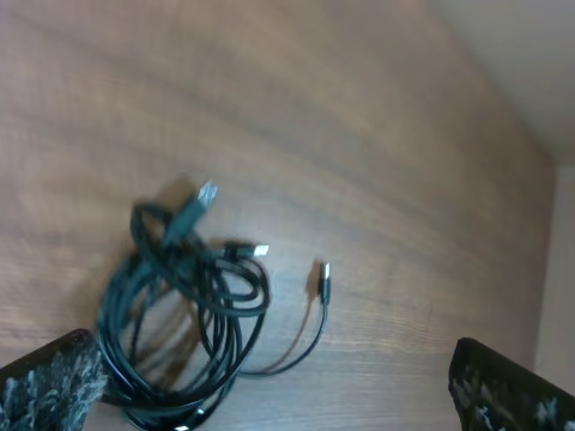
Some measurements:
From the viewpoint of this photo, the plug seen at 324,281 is 33.4 cm away.
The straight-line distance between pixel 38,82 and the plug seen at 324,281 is 24.5 cm.
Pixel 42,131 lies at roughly 19.1 cm from the camera.
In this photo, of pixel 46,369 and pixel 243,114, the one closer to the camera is pixel 46,369.
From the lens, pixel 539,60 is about 51.8 cm away.
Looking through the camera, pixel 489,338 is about 60.6 cm away.
